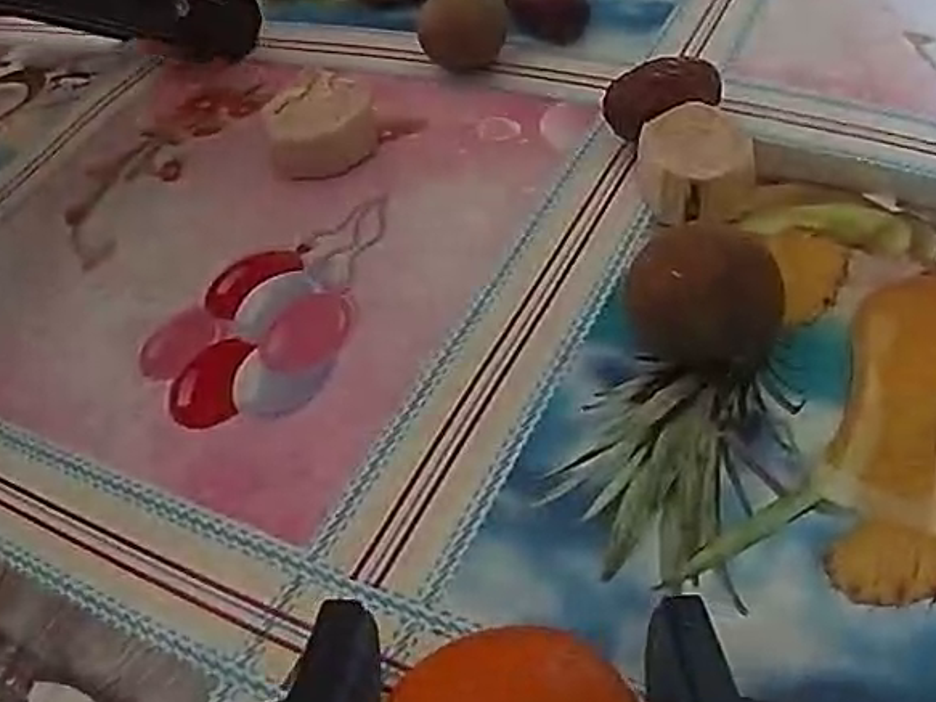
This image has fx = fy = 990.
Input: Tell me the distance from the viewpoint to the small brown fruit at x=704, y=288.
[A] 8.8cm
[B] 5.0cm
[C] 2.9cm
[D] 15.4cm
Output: D
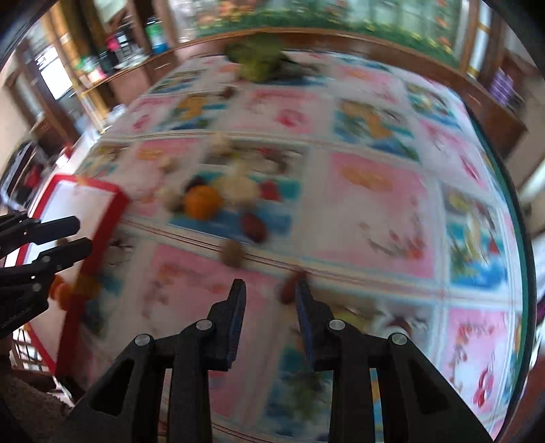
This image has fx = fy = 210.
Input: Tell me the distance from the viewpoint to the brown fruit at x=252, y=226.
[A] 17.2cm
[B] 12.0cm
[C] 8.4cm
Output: A
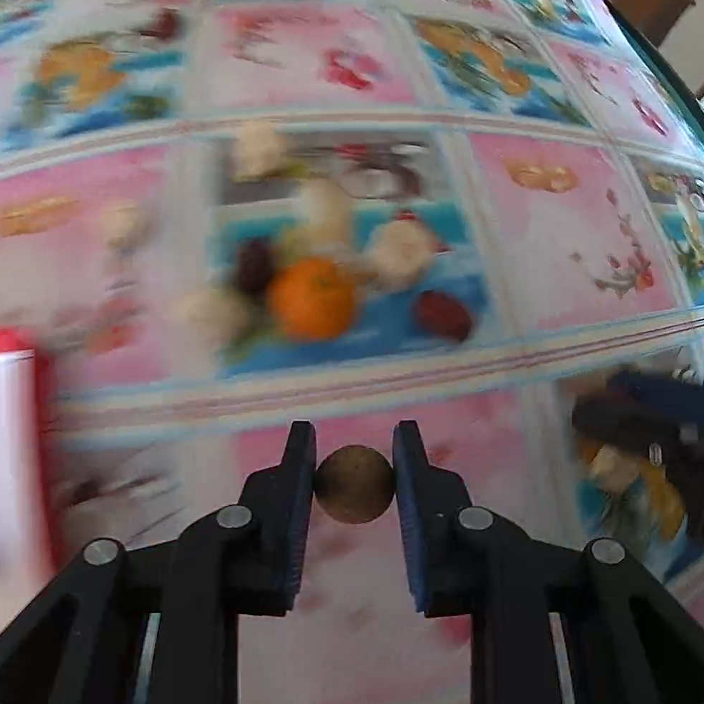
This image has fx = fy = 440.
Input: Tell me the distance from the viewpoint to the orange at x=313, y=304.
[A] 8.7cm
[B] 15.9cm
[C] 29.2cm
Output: B
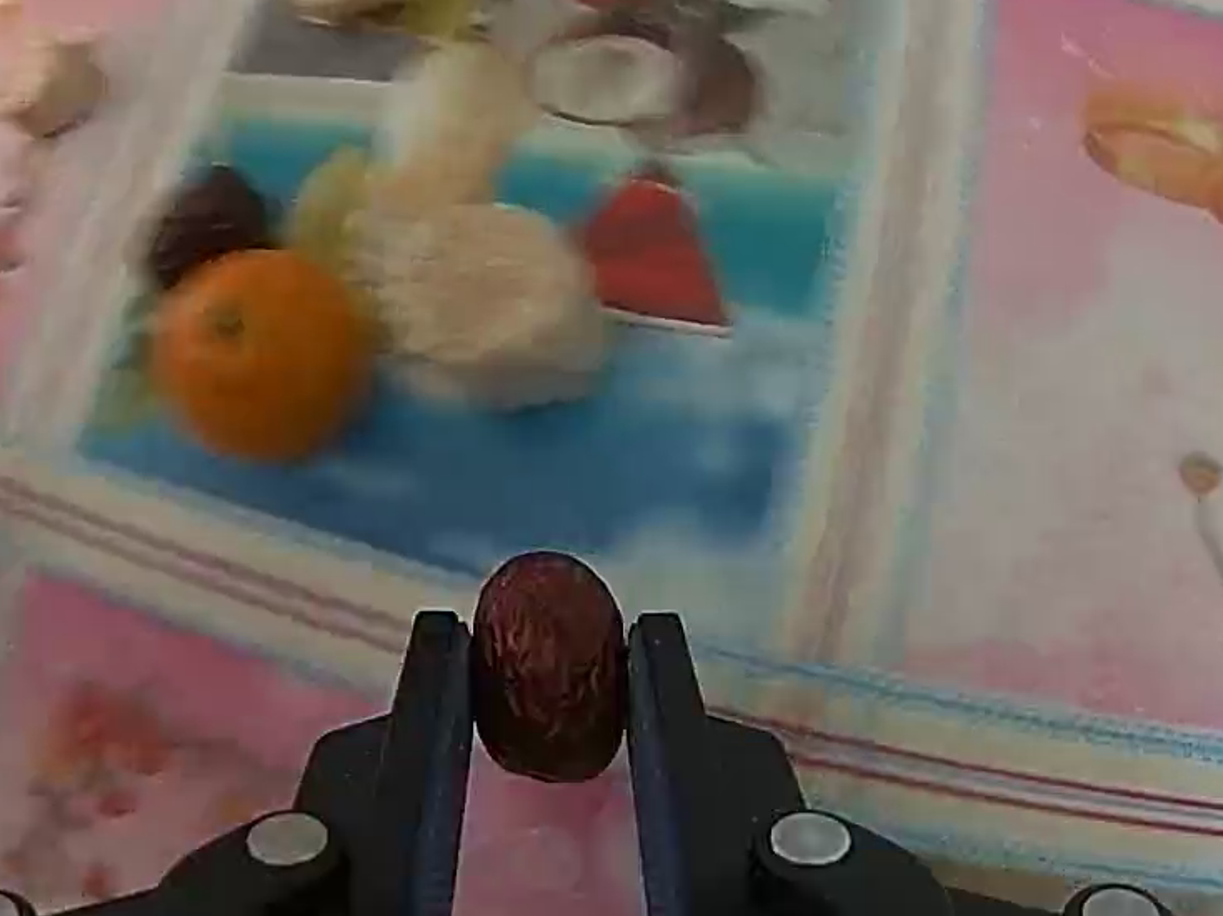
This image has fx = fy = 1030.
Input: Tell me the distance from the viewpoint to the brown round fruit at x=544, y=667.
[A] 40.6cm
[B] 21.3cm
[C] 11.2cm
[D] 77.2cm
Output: C
